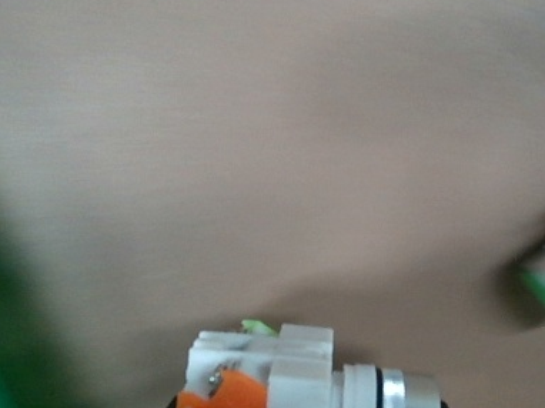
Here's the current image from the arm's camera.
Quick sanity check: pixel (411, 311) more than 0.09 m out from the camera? Yes
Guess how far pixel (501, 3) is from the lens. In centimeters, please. Approximately 15.4 cm
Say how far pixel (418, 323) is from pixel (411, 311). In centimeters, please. Approximately 0.5 cm
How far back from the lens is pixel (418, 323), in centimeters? Approximately 17.4 cm
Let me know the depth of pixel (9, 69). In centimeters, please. Approximately 17.4 cm
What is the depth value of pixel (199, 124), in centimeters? Approximately 17.1 cm
